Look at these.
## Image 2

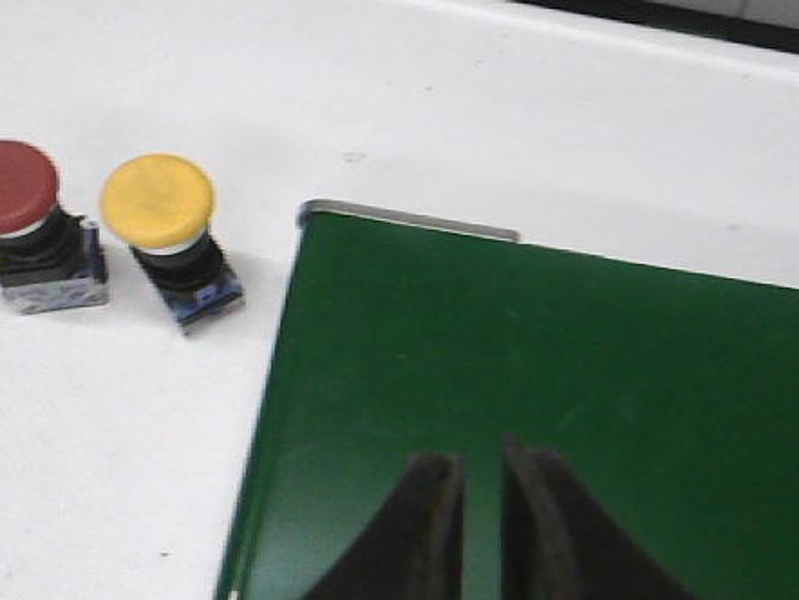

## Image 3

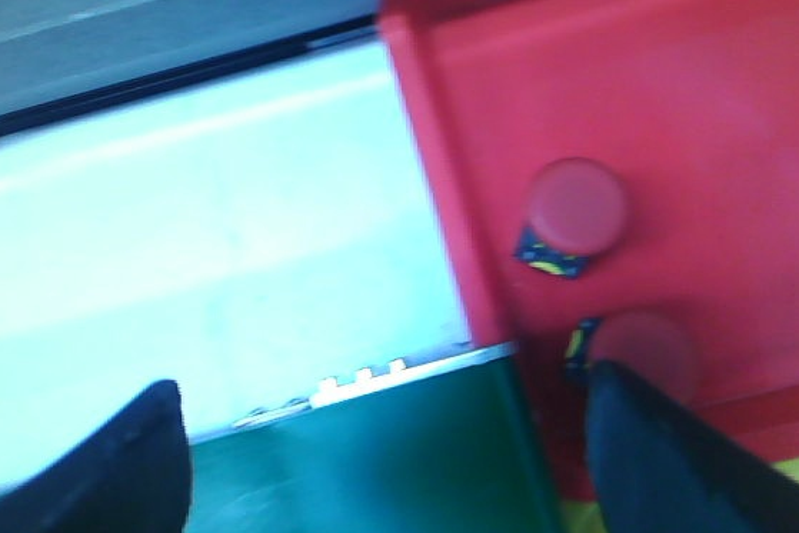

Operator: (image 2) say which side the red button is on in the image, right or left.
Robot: left
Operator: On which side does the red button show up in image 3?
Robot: right
